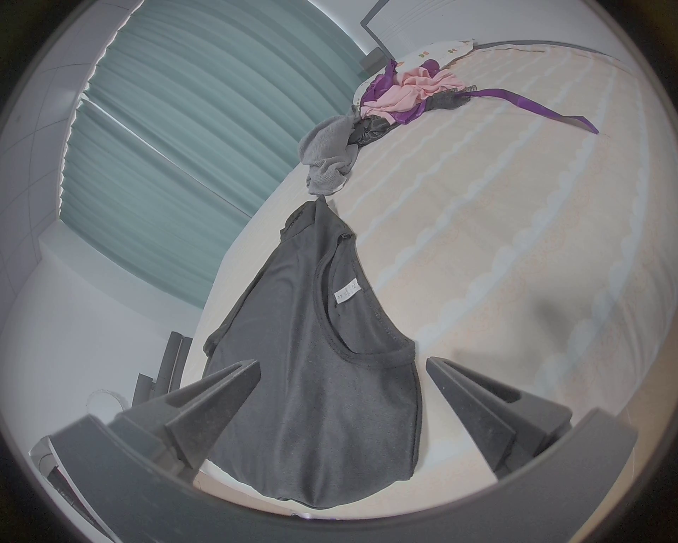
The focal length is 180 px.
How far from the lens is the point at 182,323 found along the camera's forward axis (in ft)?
6.240

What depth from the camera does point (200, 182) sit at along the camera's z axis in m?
1.260

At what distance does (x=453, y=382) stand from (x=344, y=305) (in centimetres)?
14.4

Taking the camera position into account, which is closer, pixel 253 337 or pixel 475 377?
pixel 475 377

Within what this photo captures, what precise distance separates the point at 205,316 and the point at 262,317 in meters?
0.730

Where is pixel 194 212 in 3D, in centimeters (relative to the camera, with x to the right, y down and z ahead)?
(-136.3, -56.5, 140.9)

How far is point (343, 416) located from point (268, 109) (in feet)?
5.662

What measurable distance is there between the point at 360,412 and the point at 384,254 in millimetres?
158

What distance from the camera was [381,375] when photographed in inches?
5.24

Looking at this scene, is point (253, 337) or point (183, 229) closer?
point (253, 337)

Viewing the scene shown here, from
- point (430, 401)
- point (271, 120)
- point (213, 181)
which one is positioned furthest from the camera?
point (213, 181)

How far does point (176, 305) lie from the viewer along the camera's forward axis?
1925mm

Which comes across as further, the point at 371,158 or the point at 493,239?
the point at 371,158

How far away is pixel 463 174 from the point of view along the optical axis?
17.1cm

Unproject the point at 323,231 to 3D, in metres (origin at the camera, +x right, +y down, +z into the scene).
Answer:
(-0.023, -0.065, 0.288)

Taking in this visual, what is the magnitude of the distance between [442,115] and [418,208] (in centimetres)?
26.2

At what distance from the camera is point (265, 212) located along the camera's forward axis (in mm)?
925

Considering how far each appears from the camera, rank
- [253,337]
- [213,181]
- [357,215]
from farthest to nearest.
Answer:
[213,181]
[253,337]
[357,215]

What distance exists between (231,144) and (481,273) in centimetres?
174.1

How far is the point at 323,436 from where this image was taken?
0.439 ft

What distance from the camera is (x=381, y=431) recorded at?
0.109m

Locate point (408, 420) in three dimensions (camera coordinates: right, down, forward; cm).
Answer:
(4.8, 10.2, 10.1)

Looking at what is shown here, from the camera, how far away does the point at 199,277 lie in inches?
74.73
